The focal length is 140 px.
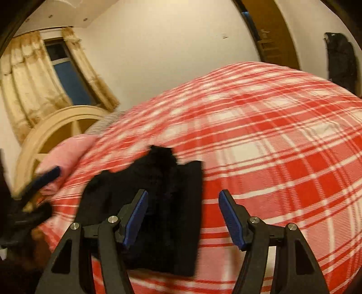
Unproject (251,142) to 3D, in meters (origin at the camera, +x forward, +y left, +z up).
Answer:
(0.223, -0.122, 0.023)

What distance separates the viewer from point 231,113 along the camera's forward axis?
342mm

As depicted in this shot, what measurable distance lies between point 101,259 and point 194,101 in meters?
0.579

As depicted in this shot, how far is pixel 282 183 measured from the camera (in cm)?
14.0

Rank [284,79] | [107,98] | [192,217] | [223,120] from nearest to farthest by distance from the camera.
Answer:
[192,217]
[223,120]
[284,79]
[107,98]

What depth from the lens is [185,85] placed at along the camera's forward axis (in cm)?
108.1

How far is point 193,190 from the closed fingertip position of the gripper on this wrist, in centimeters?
6.1

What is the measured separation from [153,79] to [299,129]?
90.12 inches

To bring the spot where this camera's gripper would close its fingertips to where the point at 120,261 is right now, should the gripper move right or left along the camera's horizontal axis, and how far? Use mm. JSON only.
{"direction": "left", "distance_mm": 29}

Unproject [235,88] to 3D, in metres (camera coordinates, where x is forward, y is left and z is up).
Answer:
(0.481, -0.212, 0.270)

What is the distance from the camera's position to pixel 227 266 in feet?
0.338

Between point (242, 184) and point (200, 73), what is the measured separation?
220.2cm

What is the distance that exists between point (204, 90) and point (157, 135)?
38.8 cm

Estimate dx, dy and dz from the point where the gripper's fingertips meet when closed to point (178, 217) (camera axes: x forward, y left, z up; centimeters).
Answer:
(3.3, 0.5, -4.2)

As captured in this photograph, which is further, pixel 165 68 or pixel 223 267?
pixel 165 68

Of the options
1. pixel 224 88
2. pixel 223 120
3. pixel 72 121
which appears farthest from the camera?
pixel 72 121

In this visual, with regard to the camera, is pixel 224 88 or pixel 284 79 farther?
pixel 224 88

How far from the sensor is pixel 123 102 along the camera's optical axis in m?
2.166

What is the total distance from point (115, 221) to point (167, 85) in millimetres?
2327

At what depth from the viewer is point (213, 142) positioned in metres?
0.274

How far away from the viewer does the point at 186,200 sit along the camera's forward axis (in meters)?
0.178

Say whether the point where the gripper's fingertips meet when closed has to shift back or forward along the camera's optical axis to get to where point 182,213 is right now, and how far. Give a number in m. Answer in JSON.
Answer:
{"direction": "forward", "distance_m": 0.037}

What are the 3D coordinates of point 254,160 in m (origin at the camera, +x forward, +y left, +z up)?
(0.191, -0.109, -0.008)

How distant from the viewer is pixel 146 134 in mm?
505

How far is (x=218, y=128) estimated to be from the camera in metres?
0.307

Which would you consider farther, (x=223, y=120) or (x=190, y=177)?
(x=223, y=120)

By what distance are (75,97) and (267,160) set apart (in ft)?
6.805
